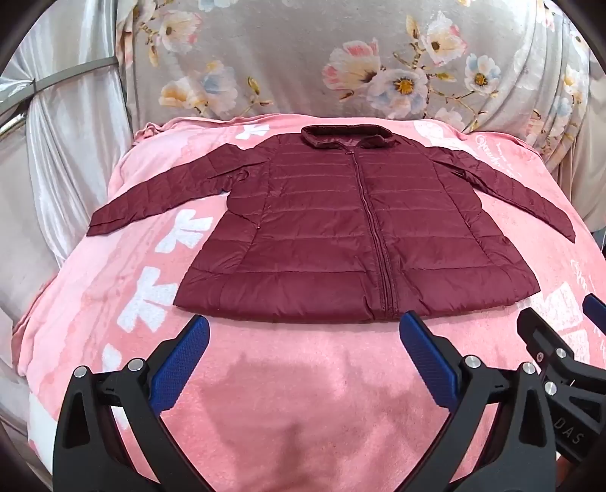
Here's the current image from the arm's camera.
Where along the depth axis is pixel [155, 187], counting from the camera, in m? Tell me briefly.
=> About 0.469 meters from the camera.
Given 0.1 meters, is pixel [442, 376] nearer the camera than that? (Y/N)
=> Y.
Tell me the distance from the camera to pixel [303, 154]. (in m) Tell me briefly.
=> Roughly 0.513 meters from the viewpoint.
what is distance of pixel [204, 209] to the camera
(in m) Tell me briefly.
=> Estimated at 0.413 meters.
Work out which of pixel [217, 87] and pixel [357, 369] is closer to the camera. Answer in a sentence.
=> Pixel [357, 369] is closer.
i need the depth for pixel [324, 161]
(in m) Tell me briefly.
=> Close to 0.483 meters.
